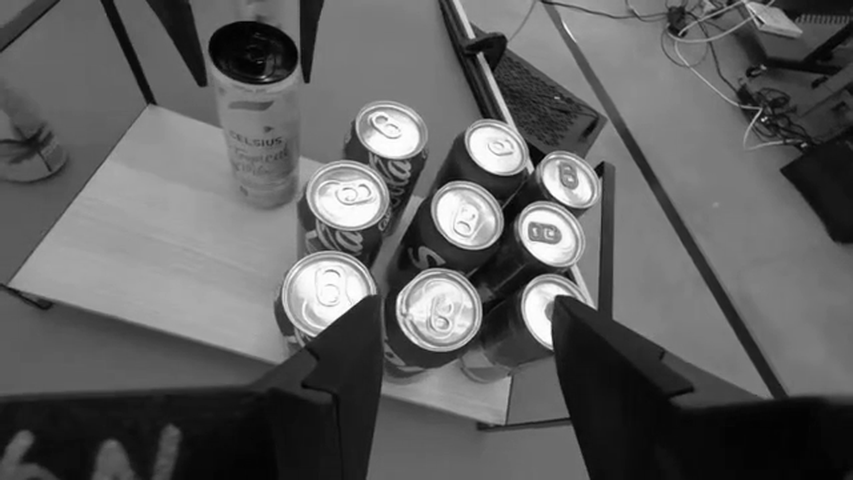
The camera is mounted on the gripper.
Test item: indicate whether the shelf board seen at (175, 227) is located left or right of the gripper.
Left
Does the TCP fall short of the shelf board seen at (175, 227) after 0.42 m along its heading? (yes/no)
No
